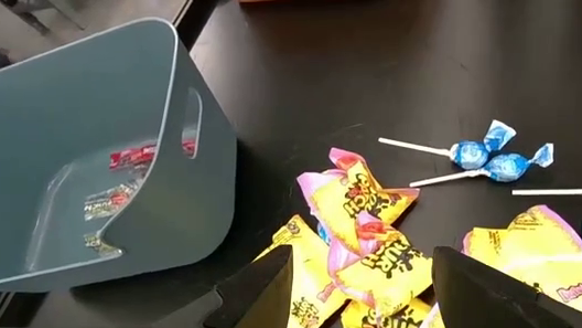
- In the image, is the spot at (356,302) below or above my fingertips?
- Below
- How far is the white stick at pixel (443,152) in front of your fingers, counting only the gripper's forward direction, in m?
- Around 0.17 metres
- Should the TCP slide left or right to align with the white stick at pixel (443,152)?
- Right
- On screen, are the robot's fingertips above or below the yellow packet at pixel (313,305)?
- Above
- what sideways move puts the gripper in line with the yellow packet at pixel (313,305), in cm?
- Left 2 centimetres
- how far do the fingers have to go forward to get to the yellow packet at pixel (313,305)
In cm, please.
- Around 11 centimetres
